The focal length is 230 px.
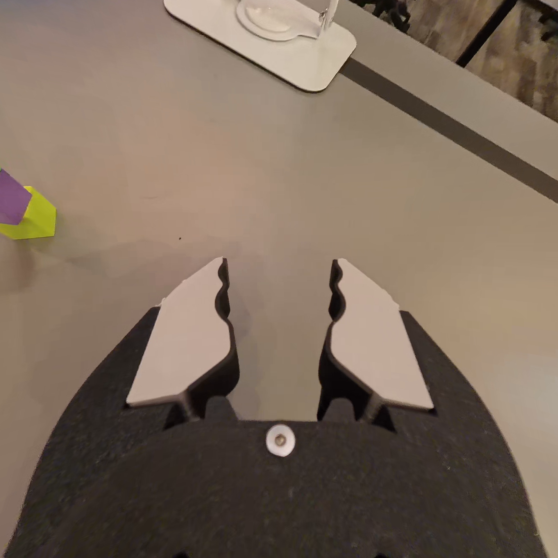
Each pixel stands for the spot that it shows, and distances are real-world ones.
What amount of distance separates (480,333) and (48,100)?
0.459m

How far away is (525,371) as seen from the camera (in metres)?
0.220

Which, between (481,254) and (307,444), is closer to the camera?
(307,444)

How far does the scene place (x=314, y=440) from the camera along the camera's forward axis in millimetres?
49

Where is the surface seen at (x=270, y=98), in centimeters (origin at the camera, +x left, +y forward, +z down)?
(1.0, 27.4, -21.1)

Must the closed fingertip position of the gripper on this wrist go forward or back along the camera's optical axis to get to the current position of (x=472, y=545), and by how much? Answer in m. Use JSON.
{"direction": "back", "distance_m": 0.106}

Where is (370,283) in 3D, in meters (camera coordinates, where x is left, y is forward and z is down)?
(-0.041, 0.105, 0.002)

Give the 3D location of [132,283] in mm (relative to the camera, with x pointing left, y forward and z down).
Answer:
(112, 179, 3)

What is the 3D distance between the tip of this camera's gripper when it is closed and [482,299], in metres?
0.230

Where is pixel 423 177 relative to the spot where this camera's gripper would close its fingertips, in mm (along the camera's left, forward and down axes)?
(-174, 138, -111)

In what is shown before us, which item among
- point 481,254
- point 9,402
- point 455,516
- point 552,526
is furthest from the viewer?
point 481,254

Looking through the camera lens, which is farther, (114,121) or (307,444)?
(114,121)

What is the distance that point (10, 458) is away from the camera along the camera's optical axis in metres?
0.134

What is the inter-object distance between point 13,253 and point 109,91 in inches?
7.08

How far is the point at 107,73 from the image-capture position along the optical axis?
0.782 feet

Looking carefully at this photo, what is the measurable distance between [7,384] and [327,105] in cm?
38.9

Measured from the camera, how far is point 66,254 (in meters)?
0.176

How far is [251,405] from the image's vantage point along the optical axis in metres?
0.167

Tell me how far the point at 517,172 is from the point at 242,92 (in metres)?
0.379

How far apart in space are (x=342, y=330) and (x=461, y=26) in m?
3.459

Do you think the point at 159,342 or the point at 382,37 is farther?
the point at 382,37

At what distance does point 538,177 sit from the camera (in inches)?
12.86

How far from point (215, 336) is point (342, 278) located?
0.061 meters

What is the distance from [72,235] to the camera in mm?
181

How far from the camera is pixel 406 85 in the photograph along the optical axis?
33.8 cm

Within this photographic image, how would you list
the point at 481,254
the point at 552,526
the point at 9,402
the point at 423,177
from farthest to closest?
the point at 423,177 → the point at 481,254 → the point at 552,526 → the point at 9,402

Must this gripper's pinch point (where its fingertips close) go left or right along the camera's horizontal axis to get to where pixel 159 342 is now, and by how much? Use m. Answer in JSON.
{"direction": "left", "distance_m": 0.039}
